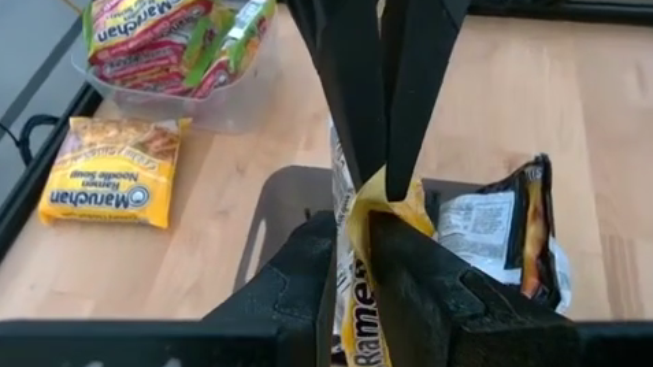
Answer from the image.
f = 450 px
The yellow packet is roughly 4.9 inches across.
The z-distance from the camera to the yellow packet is 16.7 inches.
